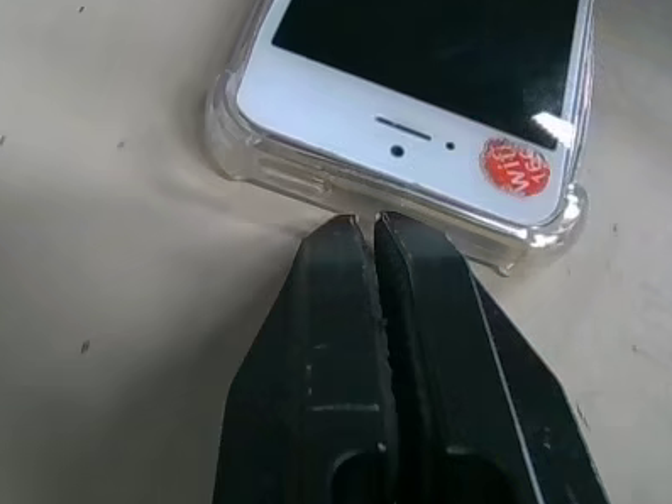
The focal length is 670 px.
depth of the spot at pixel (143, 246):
9.7 cm.
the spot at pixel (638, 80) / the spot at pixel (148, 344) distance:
10.9 cm.
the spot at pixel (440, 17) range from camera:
11.5 cm.
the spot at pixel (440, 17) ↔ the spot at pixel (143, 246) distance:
6.5 cm.
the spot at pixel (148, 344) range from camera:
9.1 cm.
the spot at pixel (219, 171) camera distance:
10.5 cm.
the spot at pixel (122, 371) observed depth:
8.9 cm.
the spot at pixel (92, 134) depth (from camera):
10.2 cm.
